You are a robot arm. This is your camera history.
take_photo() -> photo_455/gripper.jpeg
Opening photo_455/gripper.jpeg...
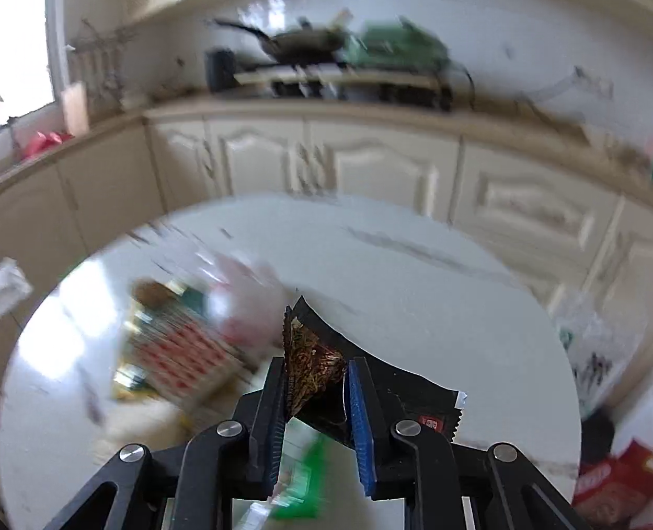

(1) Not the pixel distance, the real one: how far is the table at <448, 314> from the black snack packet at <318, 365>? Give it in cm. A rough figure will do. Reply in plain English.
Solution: I'd say 19 centimetres.
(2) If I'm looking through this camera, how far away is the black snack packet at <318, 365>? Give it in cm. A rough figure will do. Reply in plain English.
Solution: About 13 centimetres.
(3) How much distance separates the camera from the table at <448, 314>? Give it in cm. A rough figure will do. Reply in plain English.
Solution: I'd say 28 centimetres.
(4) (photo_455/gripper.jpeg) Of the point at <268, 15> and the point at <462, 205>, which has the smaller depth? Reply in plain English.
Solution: Closer: the point at <462, 205>
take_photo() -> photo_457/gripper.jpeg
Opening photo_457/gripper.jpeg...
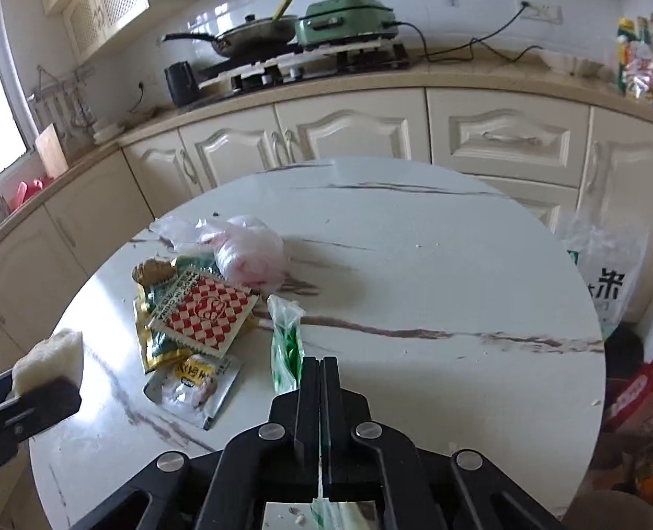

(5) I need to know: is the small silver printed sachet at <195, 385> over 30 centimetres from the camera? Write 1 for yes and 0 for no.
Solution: 0
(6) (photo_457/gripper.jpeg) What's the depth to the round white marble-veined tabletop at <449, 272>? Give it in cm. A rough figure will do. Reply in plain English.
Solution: 25 centimetres or so.
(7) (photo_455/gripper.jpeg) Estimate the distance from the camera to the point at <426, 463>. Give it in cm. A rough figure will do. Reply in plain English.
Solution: I'd say 6 centimetres.
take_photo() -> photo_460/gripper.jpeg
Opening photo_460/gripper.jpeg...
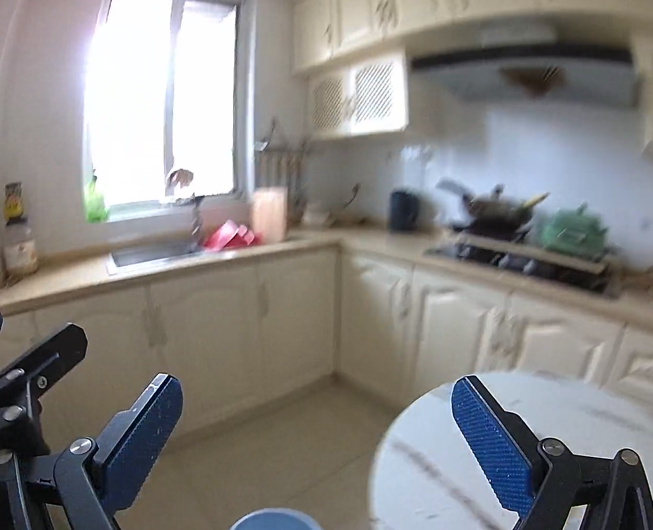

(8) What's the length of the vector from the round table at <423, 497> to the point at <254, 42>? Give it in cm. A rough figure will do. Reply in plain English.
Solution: About 213 centimetres apart.
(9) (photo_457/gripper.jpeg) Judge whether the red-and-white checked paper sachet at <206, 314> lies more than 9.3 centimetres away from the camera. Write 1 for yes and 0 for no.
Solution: 1
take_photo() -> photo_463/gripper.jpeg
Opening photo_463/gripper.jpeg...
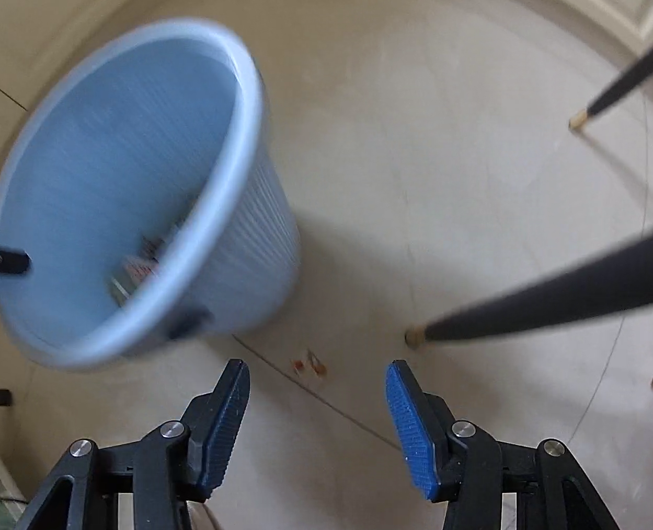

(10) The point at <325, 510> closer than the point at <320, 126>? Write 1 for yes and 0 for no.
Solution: 1
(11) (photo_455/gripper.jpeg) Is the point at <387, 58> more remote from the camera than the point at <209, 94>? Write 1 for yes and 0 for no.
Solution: 0
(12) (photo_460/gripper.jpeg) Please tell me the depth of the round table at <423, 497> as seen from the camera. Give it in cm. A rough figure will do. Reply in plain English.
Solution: Around 30 centimetres.
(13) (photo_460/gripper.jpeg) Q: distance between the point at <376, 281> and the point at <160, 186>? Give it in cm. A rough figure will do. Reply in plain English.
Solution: roughly 120 centimetres
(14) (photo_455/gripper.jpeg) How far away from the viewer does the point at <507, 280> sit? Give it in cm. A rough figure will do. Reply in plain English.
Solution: Roughly 32 centimetres from the viewpoint.
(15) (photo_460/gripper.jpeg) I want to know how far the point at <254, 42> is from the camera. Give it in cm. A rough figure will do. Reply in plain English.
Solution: Around 157 centimetres.
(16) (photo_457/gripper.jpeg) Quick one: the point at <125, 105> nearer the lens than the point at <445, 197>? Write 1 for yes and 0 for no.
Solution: 0
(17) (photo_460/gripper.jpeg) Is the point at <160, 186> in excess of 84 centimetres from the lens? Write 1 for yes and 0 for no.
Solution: 1
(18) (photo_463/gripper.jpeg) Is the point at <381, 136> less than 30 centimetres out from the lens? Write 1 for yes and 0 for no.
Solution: 1
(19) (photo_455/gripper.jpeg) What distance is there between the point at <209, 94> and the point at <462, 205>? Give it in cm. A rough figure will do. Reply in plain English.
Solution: About 129 centimetres, straight-line.
